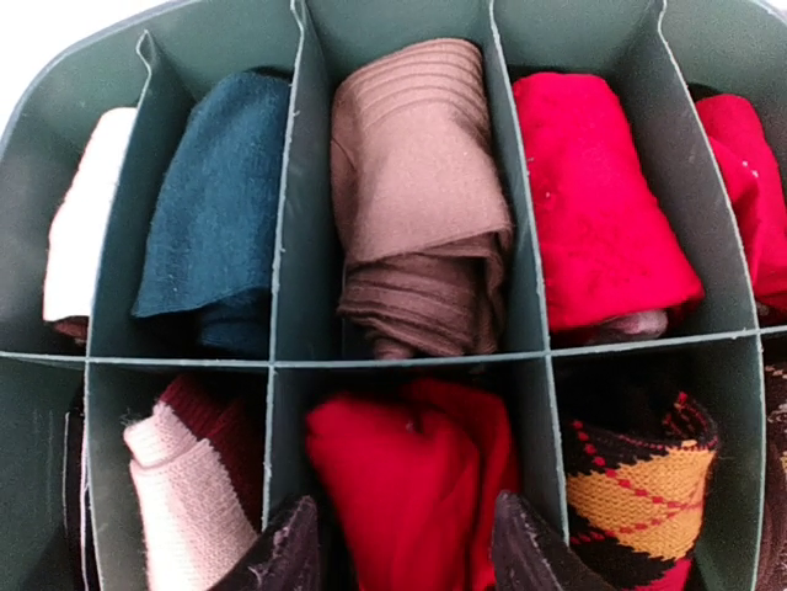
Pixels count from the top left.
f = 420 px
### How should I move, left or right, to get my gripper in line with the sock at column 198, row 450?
Left, judging by the image.

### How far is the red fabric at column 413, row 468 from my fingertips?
1.7 centimeters in a straight line.

